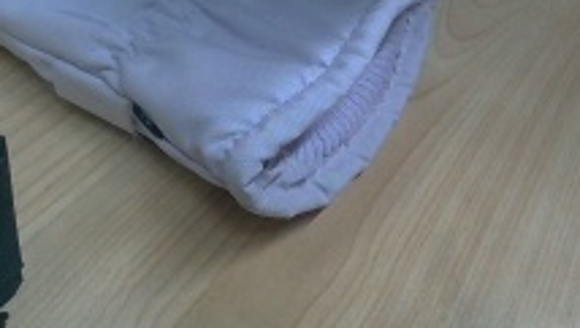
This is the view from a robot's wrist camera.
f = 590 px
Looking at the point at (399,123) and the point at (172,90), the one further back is the point at (399,123).
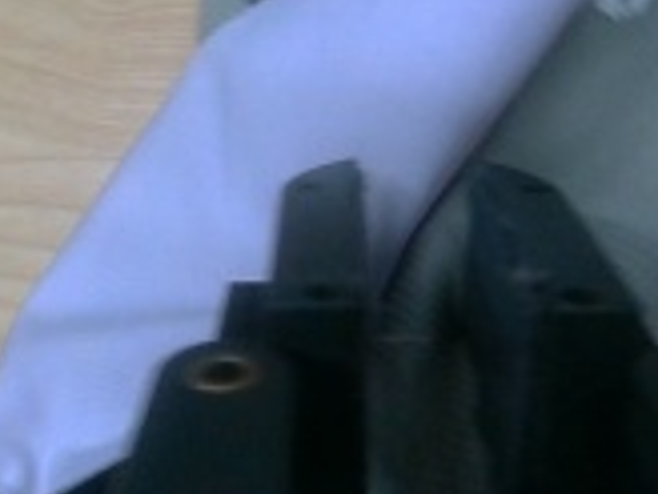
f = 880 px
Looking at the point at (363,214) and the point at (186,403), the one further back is the point at (363,214).
